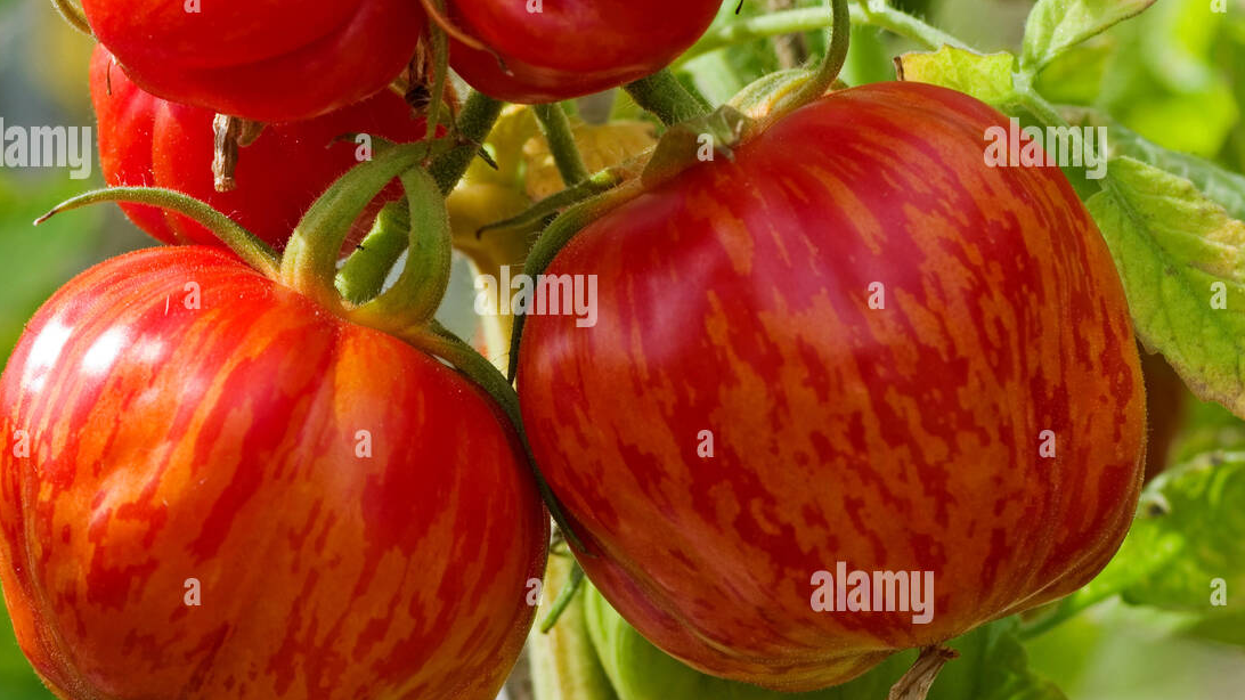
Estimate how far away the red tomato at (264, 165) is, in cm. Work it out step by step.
Endpoints: (89, 85), (423, 136)
Real span ≈ 4.5 cm
Span in the image = √((423 - 89)² + (136 - 85)²) = 338 px
Focal length ≈ 4920 px
Depth = focal length × real span / span in the image = 4920 × 4.5 / 338 = 65.5 cm
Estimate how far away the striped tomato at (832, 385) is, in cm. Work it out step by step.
Endpoints: (562, 515), (1115, 264)
Real span ≈ 7.4 cm
Span in the image = √((1115 - 562)² + (515 - 264)²) = 607 px
Depth = focal length × real span / span in the image = 4920 × 7.4 / 607 = 60.0 cm
